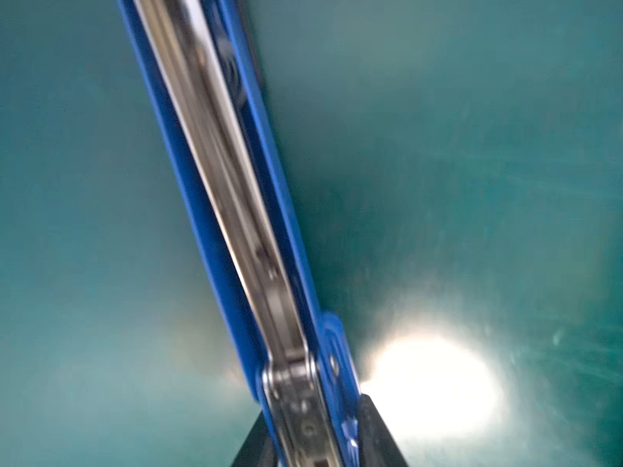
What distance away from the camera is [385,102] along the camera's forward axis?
0.282 feet

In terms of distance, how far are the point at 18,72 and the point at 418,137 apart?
136mm

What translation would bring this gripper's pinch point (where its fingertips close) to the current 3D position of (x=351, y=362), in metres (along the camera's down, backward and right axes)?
(-0.008, -0.008, 0.014)

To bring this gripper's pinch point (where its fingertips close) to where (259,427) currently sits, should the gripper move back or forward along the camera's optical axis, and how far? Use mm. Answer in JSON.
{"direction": "back", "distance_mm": 17}

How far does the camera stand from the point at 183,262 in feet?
0.329

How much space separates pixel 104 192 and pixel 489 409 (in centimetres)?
16.8

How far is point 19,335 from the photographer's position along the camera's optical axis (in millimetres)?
113

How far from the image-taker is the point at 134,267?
103 millimetres

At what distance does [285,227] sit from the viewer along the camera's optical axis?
79mm

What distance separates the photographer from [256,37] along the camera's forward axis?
0.282 ft

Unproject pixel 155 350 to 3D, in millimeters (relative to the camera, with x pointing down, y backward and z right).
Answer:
(46, -108, -64)

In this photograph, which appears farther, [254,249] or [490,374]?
[490,374]

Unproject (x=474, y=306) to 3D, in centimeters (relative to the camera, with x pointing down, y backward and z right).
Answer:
(2.6, -9.4, 6.1)

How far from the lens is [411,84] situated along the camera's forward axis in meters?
0.084

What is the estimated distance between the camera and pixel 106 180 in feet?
0.320

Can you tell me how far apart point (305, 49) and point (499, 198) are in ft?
0.258

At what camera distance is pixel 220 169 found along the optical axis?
76 mm

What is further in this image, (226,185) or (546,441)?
(546,441)

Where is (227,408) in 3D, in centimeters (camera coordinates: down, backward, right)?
(7.0, -11.0, -3.6)

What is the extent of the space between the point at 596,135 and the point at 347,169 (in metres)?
0.079

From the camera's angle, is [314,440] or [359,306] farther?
[359,306]

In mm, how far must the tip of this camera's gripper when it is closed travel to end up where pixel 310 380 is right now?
22

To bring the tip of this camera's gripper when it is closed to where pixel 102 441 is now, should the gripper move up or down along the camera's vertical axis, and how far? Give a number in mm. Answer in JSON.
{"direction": "down", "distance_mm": 35}

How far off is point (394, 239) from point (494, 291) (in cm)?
4.1

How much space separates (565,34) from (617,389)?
12.1cm
